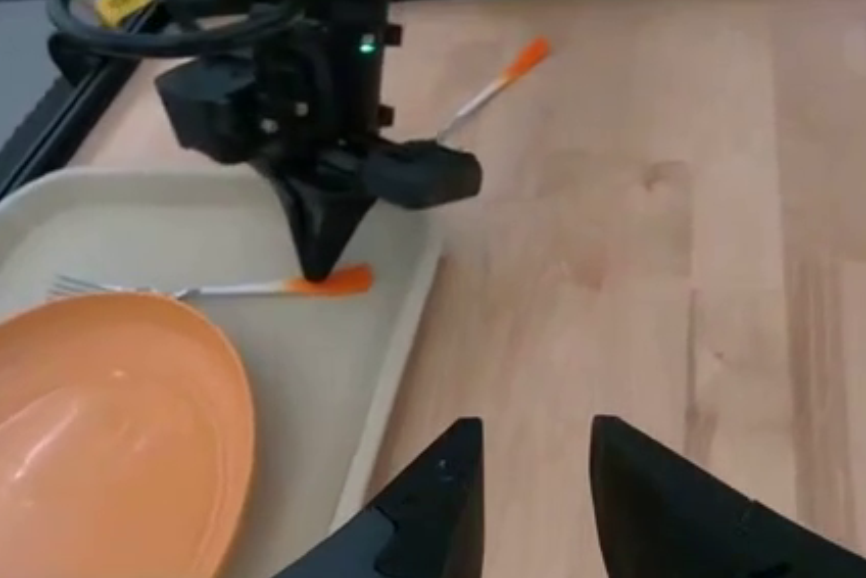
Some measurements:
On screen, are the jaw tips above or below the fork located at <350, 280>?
In the frame, the jaw tips are below the fork located at <350, 280>.
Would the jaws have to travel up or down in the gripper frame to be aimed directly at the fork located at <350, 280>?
In the gripper frame, pointing straight at the fork located at <350, 280> requires the gripper to move down.
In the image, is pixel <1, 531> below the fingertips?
Yep.
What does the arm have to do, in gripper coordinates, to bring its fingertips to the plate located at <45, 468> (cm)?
Move 25.2cm to the left, 13.9cm down and 22.4cm forward.
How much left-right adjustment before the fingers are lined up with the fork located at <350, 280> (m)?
Around 0.087m to the left.
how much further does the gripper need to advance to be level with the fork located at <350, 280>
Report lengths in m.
About 0.291m, forward only.
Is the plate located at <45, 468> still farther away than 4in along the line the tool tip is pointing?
yep
